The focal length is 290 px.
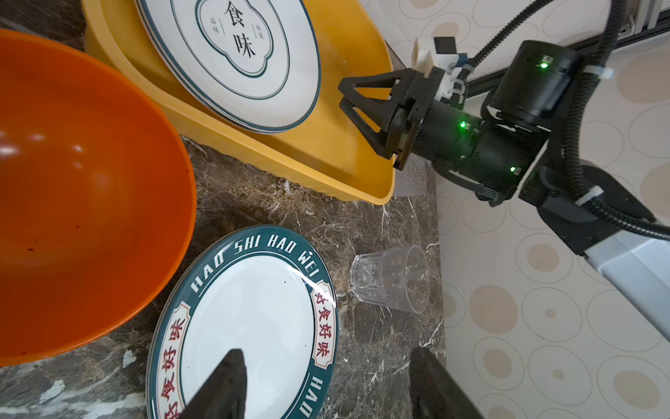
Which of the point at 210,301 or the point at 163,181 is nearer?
the point at 163,181

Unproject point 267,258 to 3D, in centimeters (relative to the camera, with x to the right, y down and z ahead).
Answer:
(-6.8, 4.5, 28.7)

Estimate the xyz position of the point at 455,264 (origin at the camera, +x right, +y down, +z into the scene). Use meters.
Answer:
(0.317, 0.134, 0.775)

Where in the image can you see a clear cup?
[393, 277]

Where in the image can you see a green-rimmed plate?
[248,345]

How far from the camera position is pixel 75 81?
120 millimetres

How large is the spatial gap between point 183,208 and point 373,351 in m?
0.388

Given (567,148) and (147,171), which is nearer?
(147,171)

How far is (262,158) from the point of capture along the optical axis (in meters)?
0.242

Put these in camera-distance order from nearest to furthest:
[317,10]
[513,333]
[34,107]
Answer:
[34,107] < [317,10] < [513,333]

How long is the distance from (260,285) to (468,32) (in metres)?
0.681

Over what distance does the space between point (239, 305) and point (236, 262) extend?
3.7 centimetres

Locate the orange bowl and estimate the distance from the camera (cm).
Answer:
[40, 193], 13.8 cm

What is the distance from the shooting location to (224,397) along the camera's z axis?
0.246 feet

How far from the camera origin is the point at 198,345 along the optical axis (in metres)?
0.226

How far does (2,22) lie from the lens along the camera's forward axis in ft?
0.544

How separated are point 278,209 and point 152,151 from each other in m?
0.183

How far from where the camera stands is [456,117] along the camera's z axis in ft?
0.951

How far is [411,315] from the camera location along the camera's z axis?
0.563 metres

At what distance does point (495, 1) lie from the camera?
1.885 ft
